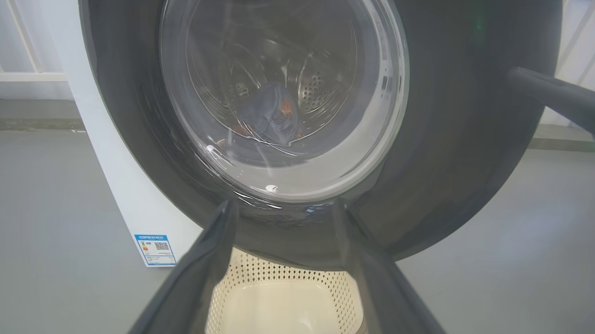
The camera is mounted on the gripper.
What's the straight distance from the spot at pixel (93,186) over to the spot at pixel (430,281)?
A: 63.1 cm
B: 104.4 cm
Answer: B: 104.4 cm
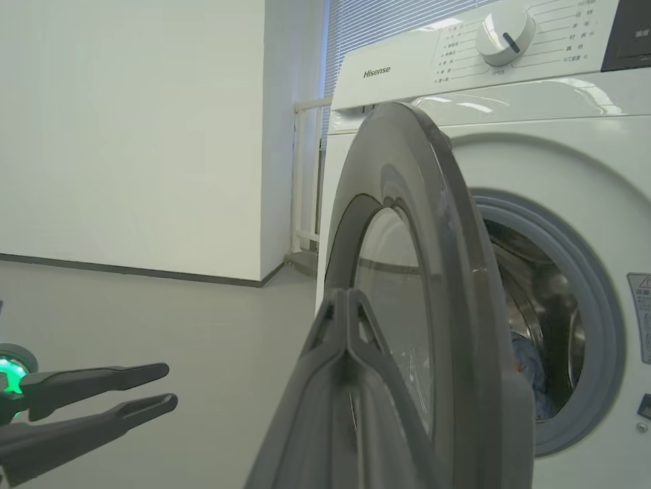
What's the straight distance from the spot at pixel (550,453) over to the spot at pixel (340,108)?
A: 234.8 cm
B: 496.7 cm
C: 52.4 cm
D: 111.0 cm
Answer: C: 52.4 cm
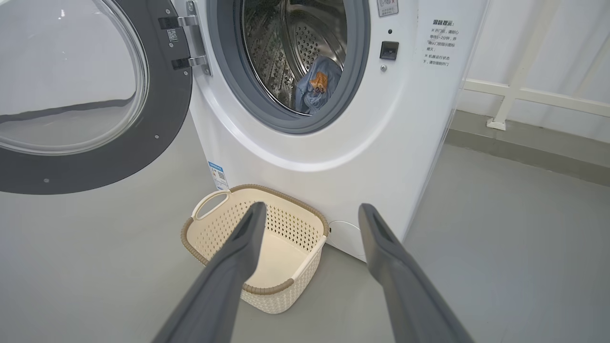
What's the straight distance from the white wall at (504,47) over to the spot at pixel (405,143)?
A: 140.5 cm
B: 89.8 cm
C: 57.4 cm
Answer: B: 89.8 cm
